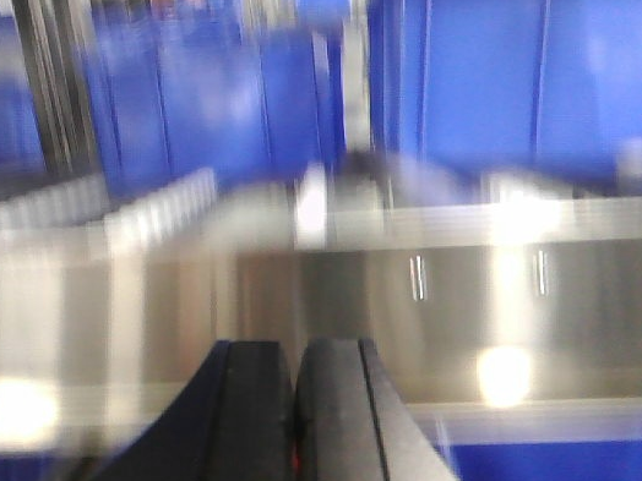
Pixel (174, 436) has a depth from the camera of 79 mm.
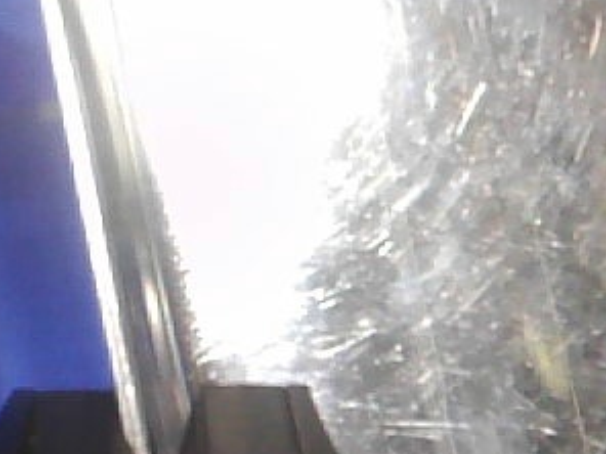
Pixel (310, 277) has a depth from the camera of 182 mm.
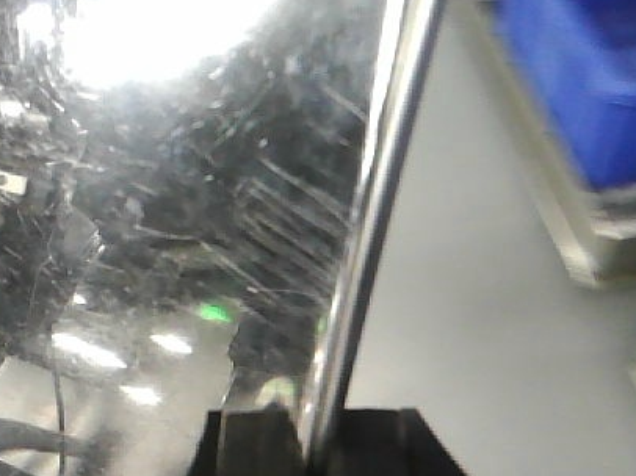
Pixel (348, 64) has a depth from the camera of 125 mm.
